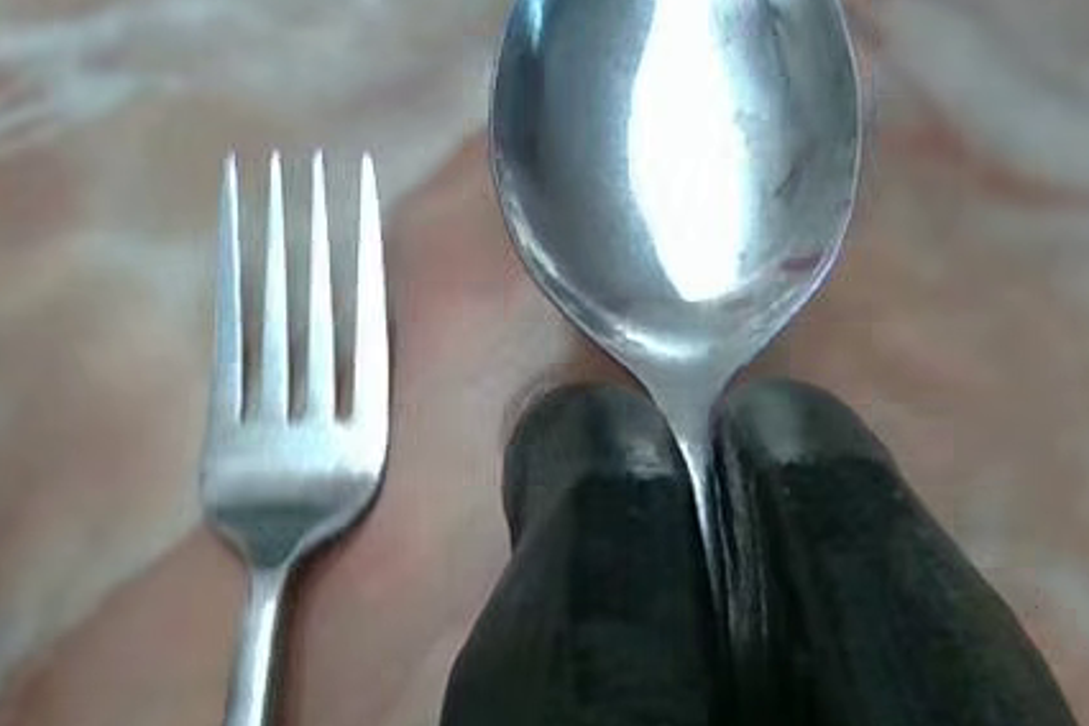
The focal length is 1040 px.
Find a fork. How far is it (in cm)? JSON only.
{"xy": [277, 497], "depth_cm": 12.1}
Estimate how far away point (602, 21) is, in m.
0.117
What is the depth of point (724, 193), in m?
0.118
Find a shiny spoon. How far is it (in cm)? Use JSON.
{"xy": [678, 75], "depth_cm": 11.7}
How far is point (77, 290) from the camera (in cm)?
14.6
